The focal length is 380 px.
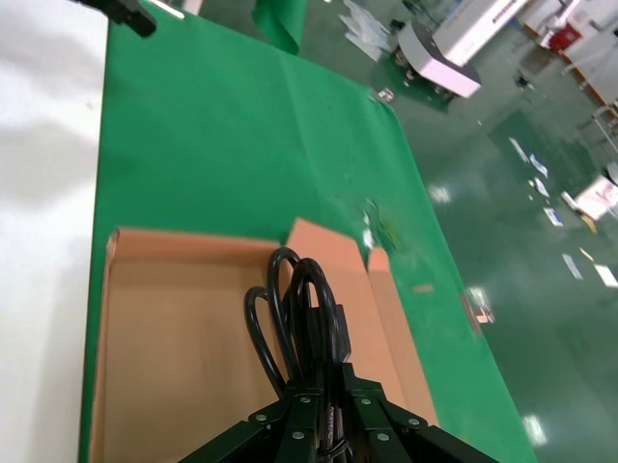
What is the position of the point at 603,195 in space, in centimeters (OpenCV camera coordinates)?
(254.4, -33.7, 324.8)

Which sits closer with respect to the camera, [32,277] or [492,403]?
[32,277]

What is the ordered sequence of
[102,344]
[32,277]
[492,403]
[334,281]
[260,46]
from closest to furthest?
[102,344] < [32,277] < [334,281] < [492,403] < [260,46]

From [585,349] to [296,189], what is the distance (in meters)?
2.616

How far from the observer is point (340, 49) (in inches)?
101.68

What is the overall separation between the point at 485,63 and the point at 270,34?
393.5 cm

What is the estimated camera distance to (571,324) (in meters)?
2.419

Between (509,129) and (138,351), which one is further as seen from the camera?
(509,129)

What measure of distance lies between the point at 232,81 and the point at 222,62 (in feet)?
0.143

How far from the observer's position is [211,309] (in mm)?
412

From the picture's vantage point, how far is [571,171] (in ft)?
13.106

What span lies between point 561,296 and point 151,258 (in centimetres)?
285.9

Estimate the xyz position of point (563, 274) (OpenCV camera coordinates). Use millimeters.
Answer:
(1824, 292, 2708)

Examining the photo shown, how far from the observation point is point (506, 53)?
504.0 cm

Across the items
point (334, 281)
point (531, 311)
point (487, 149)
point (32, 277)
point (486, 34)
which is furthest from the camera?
point (487, 149)

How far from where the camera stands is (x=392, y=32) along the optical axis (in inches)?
127.81

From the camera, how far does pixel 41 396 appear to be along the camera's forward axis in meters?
0.292

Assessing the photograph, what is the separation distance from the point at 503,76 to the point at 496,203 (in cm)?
261.3

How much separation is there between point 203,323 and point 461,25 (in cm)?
299.9

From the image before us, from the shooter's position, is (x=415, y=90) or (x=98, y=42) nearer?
(x=98, y=42)

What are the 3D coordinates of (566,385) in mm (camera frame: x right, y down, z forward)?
(1412, 838, 2068)

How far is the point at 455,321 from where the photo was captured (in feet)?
2.037

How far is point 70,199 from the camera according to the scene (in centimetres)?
38.3
